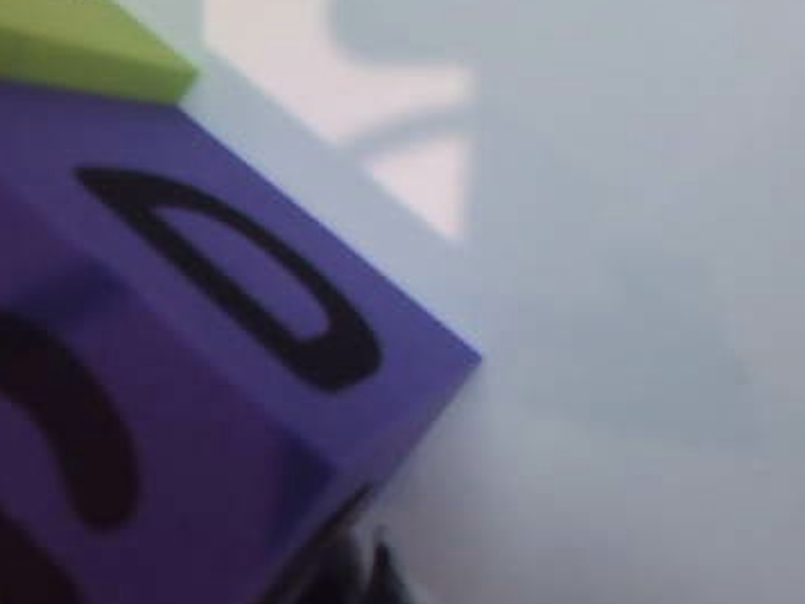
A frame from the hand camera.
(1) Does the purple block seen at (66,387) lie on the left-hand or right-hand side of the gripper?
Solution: left
